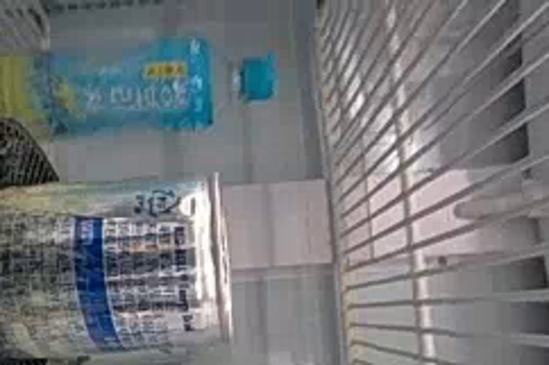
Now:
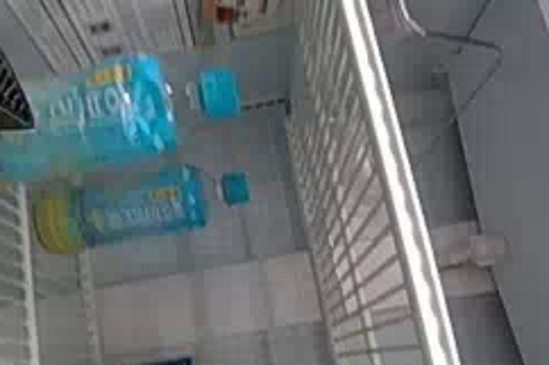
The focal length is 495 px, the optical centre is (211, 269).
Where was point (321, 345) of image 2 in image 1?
[326, 294]
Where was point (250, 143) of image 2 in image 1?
[267, 41]
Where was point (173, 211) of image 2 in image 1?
[173, 95]
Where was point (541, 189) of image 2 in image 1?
out of view
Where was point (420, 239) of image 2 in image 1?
out of view
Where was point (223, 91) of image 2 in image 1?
out of view
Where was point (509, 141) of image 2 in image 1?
out of view
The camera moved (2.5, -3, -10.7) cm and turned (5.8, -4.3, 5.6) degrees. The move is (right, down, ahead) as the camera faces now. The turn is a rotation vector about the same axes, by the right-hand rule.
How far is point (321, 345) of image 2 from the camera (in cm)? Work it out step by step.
Same point in image 1: (326, 294)
Lens distortion: small
Corrected for the turn = (326, 294) rotated by (-5.8, 4.3, -5.6) degrees = (372, 332)
Shift in x = 372 - 321 = 51 px
Pixels from centre = 372 - 211 = 161 px
Depth = (focal length * move right - pixels from centre * move ahead) / shift = (495 * 2.5 - 161 * (-10.7)) / 51 = (1237.5 - (-1722.7)) / 51 = 2960.2 / 51 = 58.0 cm
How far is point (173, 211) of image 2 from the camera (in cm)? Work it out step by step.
Same point in image 1: (173, 95)
Lens distortion: small
Corrected for the turn = (173, 95) rotated by (-5.8, 4.3, -5.6) degrees = (197, 153)
Shift in y = 153 - 211 = -58 px
Pixels from centre = 153 - 269 = -116 px
Depth = (focal length * move down - pixels from centre * move ahead) / shift = (495 * (-3) - (-116) * (-10.7)) / (-58) = (-1485 - 1241.2) / (-58) = -2726.2 / (-58) = 47.0 cm
